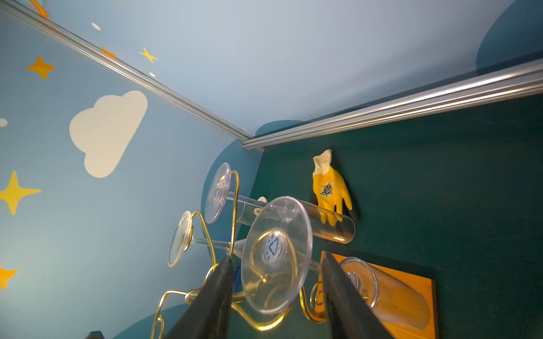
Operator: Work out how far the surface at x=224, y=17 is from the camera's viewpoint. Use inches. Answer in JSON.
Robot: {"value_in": 14.6}
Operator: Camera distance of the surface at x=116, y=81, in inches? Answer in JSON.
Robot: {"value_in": 26.8}
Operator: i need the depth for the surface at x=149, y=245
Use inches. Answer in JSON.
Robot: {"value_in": 27.8}
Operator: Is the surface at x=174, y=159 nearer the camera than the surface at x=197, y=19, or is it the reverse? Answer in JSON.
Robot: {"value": "surface at x=197, y=19"}
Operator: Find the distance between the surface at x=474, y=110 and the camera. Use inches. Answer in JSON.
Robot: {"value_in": 13.5}
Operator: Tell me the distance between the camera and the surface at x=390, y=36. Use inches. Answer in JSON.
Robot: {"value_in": 12.2}
